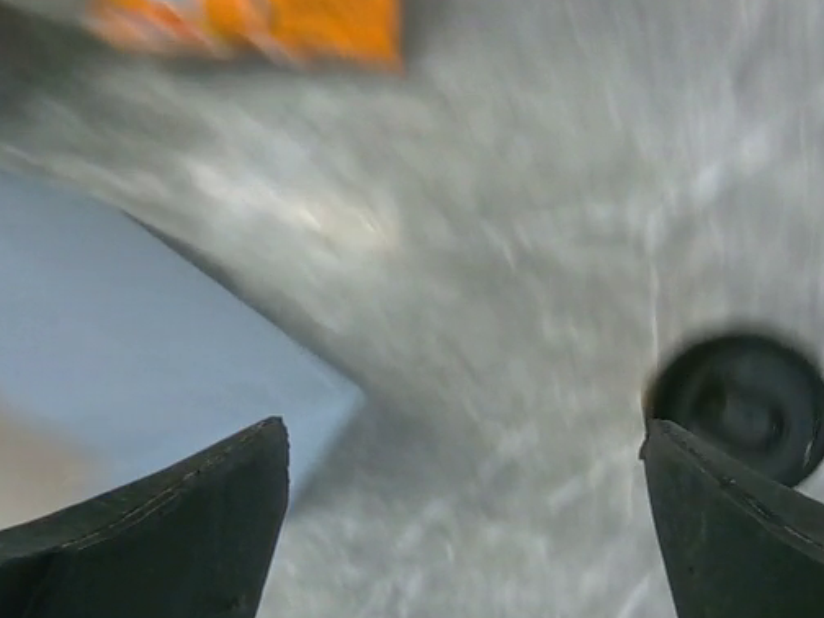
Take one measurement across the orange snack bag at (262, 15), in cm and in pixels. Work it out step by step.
True size ≈ 17.7 cm
Edge pixels: (89, 15), (399, 15)
Size in pixels = 399 − 89 = 310 px
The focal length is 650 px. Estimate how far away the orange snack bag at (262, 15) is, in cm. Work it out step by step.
Depth = focal length × true size / size in pixels = 650 × 17.7 / 310 = 37.1 cm
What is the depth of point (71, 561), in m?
0.071
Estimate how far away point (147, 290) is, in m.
0.417
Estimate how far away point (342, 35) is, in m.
0.364
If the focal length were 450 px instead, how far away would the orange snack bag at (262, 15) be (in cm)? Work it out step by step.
Depth = focal length × true size / size in pixels = 450 × 17.7 / 310 = 25.7 cm
